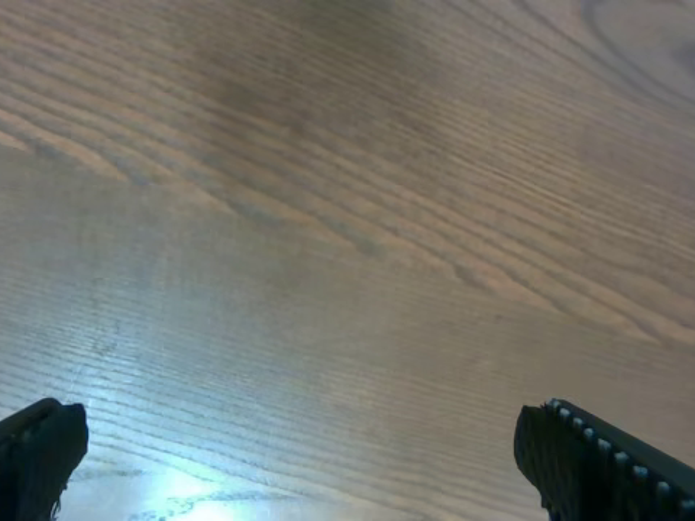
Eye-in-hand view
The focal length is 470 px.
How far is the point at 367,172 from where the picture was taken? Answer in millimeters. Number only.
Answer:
343
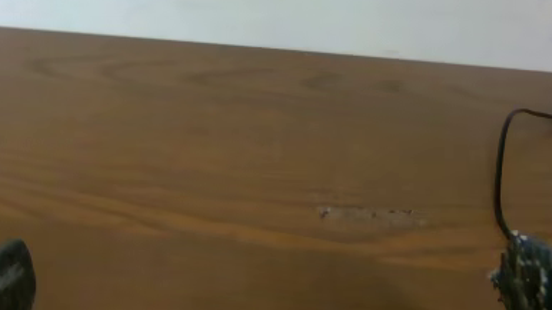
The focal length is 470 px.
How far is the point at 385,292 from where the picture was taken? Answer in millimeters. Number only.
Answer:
306
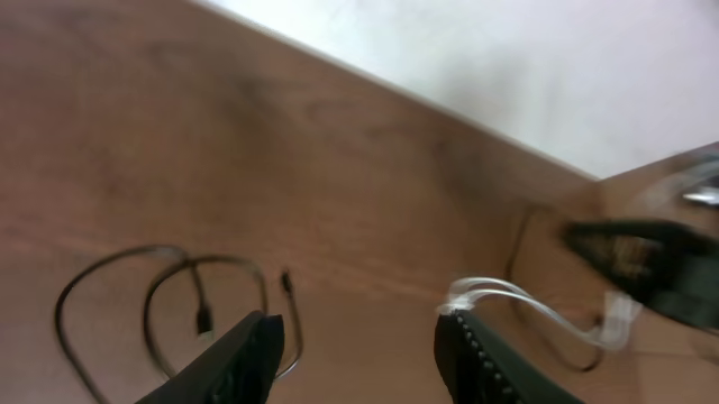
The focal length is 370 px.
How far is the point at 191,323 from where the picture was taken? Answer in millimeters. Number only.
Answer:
371
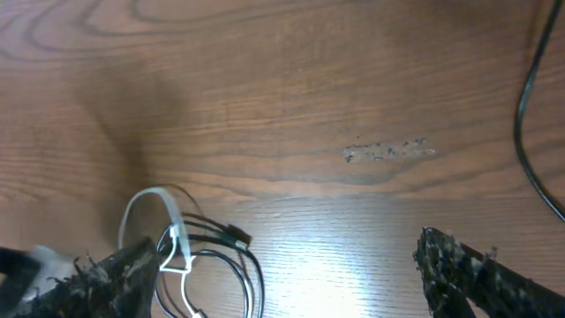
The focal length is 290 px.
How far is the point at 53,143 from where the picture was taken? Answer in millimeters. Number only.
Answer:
426
